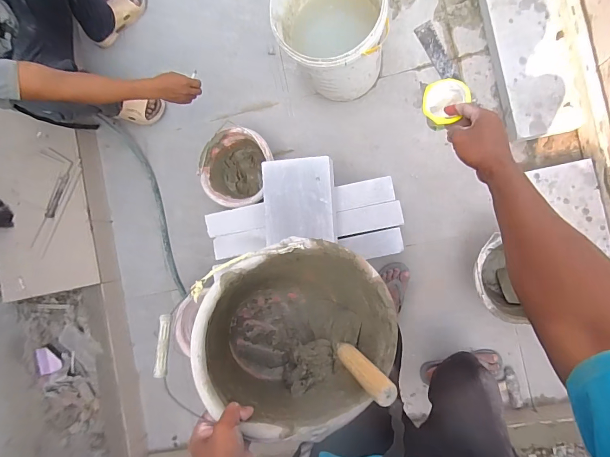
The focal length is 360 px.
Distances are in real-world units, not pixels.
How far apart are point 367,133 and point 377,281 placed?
82.2cm

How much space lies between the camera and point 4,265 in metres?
1.423

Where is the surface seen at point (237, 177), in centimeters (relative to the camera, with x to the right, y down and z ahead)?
(-23.0, -18.2, 128.1)

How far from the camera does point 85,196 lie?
1372 millimetres

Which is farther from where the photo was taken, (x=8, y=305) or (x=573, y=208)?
(x=8, y=305)

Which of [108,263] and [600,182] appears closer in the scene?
[600,182]

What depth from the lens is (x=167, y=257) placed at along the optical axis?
54.50 inches

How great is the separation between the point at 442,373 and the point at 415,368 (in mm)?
216

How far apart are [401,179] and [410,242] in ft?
0.727

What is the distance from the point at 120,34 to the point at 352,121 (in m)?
0.945

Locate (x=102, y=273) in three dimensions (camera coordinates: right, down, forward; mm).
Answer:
(-721, 158, 1374)

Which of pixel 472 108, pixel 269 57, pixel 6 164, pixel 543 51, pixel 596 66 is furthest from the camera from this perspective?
pixel 6 164

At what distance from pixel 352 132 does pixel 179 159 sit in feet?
2.124

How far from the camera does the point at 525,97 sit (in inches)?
40.75

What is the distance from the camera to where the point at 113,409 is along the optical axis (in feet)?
4.476

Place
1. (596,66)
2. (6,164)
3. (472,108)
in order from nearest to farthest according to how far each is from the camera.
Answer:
(472,108)
(596,66)
(6,164)

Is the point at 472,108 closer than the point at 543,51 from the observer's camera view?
Yes

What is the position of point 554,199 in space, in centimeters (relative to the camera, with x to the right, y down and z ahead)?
(76.8, -8.9, 102.9)

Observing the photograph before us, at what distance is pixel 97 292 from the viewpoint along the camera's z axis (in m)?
1.354

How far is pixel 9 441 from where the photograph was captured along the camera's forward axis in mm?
1455

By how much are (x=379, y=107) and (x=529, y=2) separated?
54.5cm

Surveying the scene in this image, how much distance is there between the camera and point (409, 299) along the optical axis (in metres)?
1.219

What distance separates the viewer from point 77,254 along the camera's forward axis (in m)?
1.371
